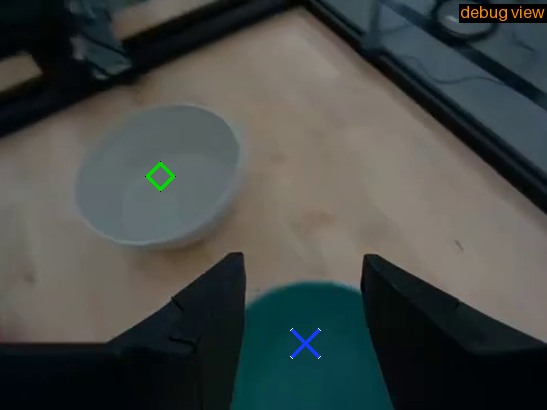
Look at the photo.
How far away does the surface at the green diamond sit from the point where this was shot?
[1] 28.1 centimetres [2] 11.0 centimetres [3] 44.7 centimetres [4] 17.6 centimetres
3
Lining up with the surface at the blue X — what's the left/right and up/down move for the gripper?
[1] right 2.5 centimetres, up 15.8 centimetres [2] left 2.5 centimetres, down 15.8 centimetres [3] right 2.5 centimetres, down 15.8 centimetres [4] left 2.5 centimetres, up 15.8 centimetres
3
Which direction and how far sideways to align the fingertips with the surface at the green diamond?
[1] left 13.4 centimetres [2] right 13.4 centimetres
1
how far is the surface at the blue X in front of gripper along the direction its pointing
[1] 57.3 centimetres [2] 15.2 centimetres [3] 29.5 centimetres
2
